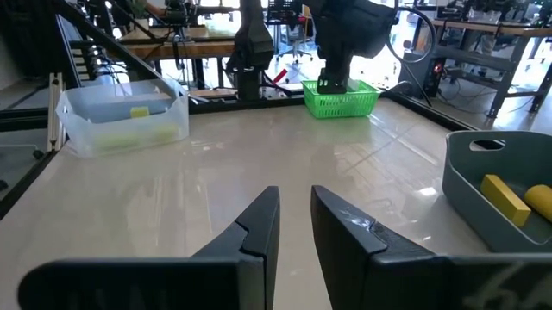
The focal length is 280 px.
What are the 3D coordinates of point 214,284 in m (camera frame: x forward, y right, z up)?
(0.035, -0.007, -0.016)

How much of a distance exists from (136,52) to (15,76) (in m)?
3.104

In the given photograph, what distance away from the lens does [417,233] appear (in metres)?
0.310

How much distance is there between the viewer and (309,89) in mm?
596

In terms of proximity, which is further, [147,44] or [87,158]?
[147,44]

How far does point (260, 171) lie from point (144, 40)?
1425mm

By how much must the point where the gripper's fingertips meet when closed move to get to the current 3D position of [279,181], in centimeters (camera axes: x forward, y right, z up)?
(28.6, -0.3, -2.1)

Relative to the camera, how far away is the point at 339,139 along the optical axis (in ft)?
1.680

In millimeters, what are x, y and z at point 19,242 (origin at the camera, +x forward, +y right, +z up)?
(295, -270, -95)

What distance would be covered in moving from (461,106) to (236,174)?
3455 millimetres

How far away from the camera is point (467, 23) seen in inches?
115.84

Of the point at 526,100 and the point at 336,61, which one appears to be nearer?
the point at 336,61

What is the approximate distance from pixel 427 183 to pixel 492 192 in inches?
2.88

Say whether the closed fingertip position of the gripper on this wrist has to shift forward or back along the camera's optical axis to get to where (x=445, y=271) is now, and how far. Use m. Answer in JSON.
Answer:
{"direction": "back", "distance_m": 0.073}

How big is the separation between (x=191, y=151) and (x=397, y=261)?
44.6 cm

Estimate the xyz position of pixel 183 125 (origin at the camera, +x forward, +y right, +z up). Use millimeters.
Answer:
(500, -162, 49)

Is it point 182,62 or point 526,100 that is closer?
point 182,62

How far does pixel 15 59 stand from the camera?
3.357 metres

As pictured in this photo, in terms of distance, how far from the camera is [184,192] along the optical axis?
0.372 m

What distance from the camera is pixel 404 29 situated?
4.150 meters

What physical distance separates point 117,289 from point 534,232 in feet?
1.378

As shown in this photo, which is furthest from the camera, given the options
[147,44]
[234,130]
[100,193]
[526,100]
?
[526,100]

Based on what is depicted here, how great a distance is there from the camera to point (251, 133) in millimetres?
528

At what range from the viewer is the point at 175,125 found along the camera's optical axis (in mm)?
489

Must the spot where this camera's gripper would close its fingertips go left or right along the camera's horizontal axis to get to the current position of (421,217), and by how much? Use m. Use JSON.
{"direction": "right", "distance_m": 0.165}

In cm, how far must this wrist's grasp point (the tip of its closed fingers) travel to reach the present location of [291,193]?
26.5

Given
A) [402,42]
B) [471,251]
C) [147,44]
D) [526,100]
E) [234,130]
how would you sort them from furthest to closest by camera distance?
[402,42] → [526,100] → [147,44] → [234,130] → [471,251]
